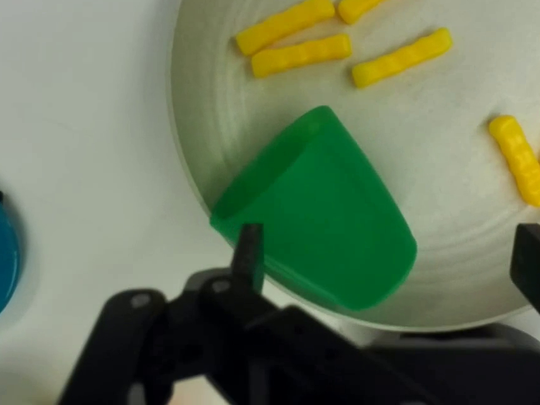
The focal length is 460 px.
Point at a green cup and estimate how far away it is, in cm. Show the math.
Location: (309, 189)
Opposite edges: (258, 155), (394, 290)
Apparent size = √((394 − 258)² + (290 − 155)²) = 192 px
Actual size ≈ 8.8 cm
Depth = focal length × actual size / apparent size = 460 × 8.8 / 192 = 21.1 cm
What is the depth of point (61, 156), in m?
0.262
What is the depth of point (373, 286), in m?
0.206
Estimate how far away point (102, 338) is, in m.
0.094
